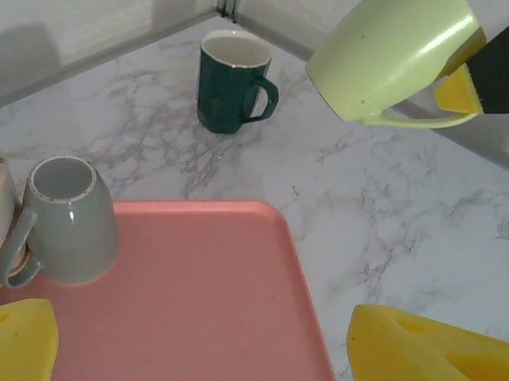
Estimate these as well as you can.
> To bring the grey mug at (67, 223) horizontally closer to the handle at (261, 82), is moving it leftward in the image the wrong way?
yes
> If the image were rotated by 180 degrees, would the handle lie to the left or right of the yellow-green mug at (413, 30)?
right
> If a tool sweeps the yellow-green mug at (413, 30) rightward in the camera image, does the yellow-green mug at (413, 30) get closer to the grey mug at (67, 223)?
no
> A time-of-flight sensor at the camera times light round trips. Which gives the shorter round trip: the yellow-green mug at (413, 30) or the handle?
the yellow-green mug
